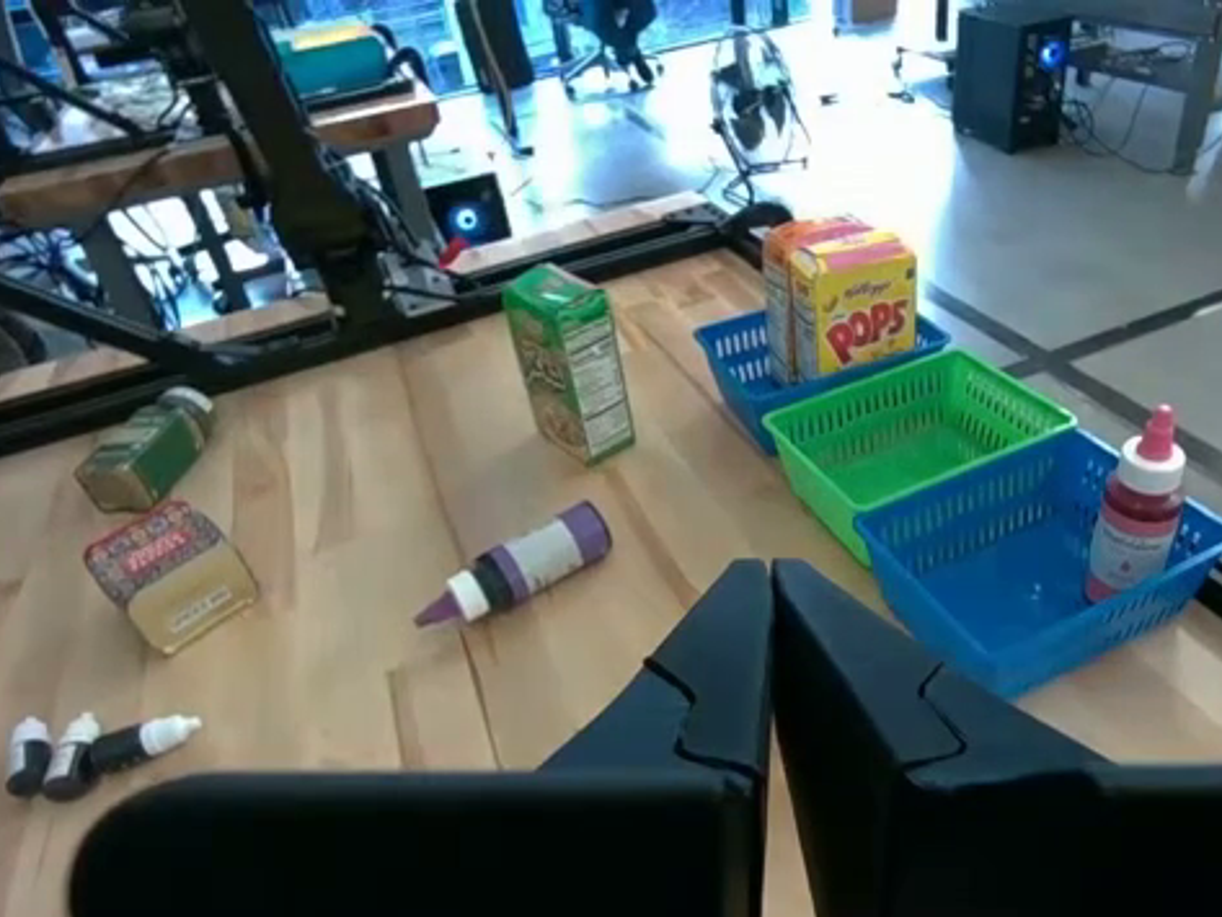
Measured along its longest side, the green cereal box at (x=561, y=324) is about 13.9 cm.
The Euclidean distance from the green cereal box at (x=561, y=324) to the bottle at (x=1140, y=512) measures 34.2 cm.
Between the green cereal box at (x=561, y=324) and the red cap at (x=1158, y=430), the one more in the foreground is the red cap.
